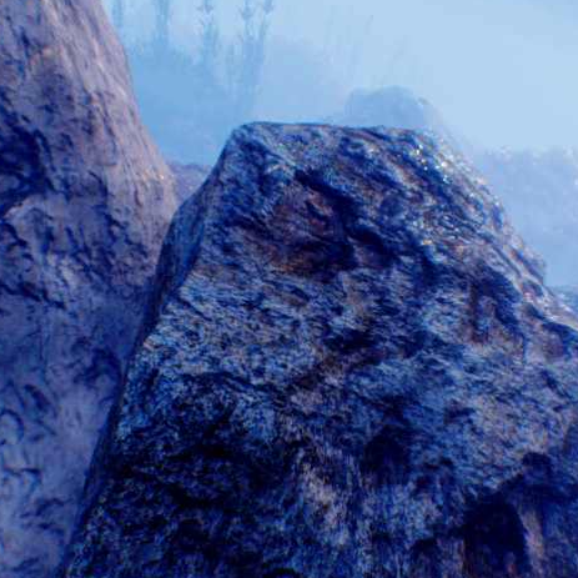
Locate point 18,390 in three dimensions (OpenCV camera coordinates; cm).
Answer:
(-251, 96, 395)

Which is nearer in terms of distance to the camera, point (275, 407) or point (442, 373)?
point (275, 407)

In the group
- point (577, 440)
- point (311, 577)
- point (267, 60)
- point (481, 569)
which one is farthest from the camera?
point (267, 60)

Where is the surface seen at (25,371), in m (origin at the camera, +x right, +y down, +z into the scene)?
(-2.46, 0.79, 3.98)

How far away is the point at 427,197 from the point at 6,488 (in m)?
4.68

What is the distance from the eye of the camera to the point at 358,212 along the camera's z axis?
3404 mm

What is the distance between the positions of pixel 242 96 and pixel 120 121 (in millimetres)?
19391

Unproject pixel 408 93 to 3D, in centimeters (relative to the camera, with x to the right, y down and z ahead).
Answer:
(617, -992, 2023)

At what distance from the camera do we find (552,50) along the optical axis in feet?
186

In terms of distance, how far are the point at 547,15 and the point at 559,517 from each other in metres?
47.6

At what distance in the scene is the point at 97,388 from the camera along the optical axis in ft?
14.3

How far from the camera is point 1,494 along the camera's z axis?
372cm

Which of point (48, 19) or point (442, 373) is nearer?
point (442, 373)

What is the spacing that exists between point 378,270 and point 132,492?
2.26 m

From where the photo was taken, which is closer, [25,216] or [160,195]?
[25,216]

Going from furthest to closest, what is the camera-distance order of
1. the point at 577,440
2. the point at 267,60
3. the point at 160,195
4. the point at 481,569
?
the point at 267,60, the point at 160,195, the point at 577,440, the point at 481,569

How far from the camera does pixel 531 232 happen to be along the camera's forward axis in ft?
65.2

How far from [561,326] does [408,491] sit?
2559 millimetres

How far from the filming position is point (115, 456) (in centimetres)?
227

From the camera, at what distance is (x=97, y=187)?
412cm

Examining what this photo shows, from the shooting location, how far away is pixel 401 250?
11.0 ft

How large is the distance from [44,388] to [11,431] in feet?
1.42

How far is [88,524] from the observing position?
2182 mm
